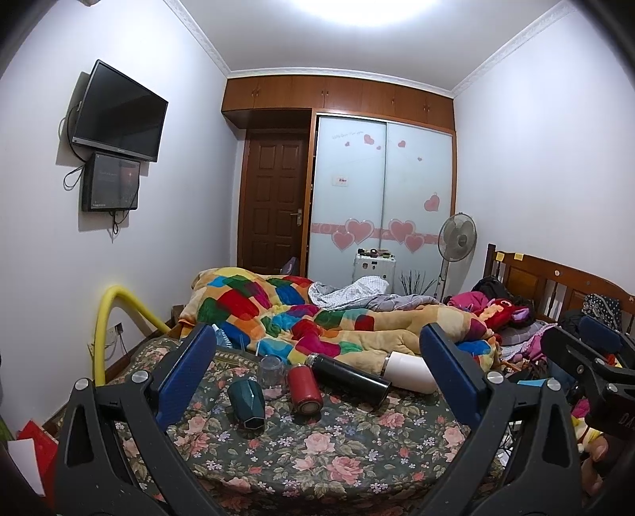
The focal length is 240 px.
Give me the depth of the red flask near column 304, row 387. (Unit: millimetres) approximately 437 millimetres
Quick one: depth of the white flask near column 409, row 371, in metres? approximately 0.473 metres
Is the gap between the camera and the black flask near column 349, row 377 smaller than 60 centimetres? yes
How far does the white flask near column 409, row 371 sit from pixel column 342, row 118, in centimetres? approximately 237.2 centimetres
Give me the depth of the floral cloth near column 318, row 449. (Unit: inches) approximately 13.2 inches
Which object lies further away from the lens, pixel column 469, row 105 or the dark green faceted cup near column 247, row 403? pixel column 469, row 105
